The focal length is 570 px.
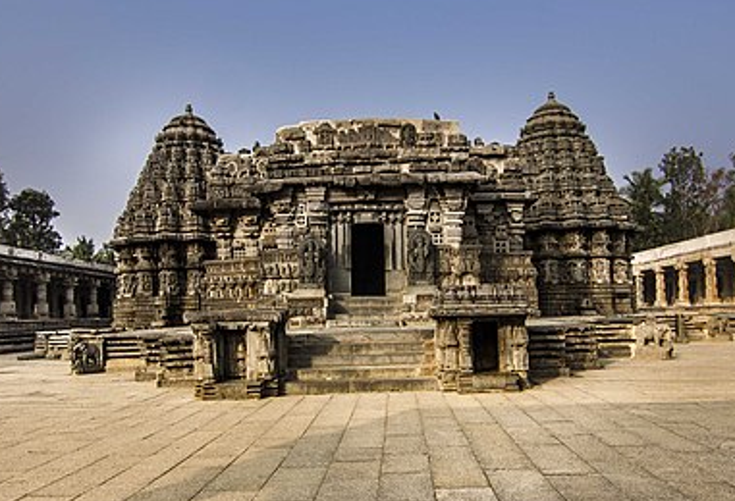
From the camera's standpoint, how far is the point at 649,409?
708 centimetres

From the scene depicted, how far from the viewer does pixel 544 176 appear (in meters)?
24.9

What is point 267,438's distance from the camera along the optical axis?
599cm

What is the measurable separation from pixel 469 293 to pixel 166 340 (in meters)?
6.00

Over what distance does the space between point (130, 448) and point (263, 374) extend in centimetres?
365

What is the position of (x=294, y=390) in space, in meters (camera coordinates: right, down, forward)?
(-1.23, 2.36, 9.40)

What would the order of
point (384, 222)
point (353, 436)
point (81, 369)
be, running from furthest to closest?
1. point (384, 222)
2. point (81, 369)
3. point (353, 436)

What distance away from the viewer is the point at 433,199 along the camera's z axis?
56.2ft

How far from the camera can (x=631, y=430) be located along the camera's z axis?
19.3ft

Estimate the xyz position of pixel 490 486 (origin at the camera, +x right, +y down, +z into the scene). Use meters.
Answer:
(0.92, 1.77, 4.13)

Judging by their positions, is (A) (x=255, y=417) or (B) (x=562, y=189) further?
(B) (x=562, y=189)

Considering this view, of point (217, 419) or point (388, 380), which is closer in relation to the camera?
point (217, 419)

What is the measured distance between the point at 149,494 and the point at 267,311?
19.1 feet

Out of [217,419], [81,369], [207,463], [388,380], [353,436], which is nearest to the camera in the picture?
[207,463]

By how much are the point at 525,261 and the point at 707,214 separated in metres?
42.3

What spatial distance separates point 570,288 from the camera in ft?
78.1

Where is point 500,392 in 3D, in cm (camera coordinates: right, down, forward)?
(212, 227, 893)

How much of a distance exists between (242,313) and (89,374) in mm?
7230

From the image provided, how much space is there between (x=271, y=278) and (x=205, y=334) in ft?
22.4

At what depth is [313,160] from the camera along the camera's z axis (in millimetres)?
18132

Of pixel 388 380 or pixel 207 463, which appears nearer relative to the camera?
pixel 207 463

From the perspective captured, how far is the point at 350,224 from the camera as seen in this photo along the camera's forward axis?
17.2m

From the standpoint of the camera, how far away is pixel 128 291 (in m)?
25.2
